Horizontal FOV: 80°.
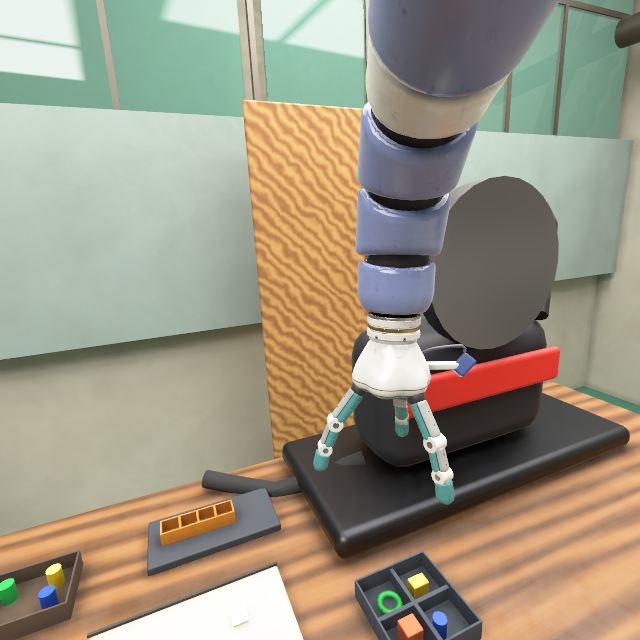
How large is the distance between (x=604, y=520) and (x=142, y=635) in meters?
0.753

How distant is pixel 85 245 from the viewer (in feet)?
4.851

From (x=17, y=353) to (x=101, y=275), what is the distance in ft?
1.408

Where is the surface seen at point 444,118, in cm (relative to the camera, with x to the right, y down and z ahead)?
(8.1, -13.2, 24.7)

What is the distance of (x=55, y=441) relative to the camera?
1687 mm

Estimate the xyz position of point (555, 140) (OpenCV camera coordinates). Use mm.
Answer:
(1436, -1094, 2305)

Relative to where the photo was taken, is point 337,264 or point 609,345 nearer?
point 337,264

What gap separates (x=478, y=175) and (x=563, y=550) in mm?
2000

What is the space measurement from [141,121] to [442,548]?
1.681 m

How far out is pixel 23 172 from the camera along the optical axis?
1361mm

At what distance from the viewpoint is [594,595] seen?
533 mm

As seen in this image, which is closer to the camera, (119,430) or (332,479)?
(332,479)

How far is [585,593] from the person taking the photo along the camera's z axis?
537 mm

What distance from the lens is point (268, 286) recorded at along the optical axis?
5.116 ft

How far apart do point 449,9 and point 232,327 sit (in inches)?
70.84

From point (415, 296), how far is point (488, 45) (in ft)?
0.754

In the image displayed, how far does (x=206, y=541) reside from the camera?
2.104 feet

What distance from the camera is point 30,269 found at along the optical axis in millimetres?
1426

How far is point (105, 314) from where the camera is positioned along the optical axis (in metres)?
1.554

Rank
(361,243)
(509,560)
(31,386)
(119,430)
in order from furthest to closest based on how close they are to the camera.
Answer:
(119,430)
(31,386)
(509,560)
(361,243)

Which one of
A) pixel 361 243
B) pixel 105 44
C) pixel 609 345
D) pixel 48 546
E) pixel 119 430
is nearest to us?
pixel 361 243

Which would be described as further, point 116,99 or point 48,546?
point 116,99

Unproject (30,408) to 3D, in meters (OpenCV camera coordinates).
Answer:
(-1.243, 0.380, 1.624)
